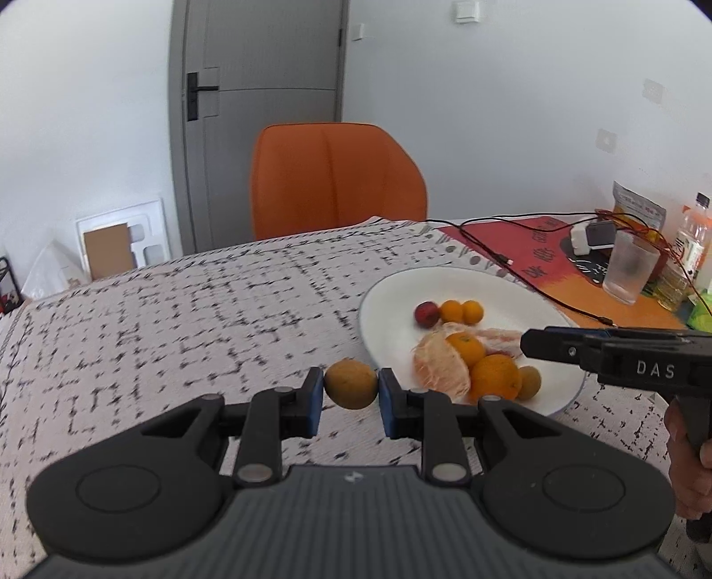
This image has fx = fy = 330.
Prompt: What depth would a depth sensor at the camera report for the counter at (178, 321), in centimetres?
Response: around 29.6 cm

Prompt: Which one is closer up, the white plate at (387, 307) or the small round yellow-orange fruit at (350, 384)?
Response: the small round yellow-orange fruit

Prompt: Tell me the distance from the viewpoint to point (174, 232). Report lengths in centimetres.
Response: around 144.1 cm

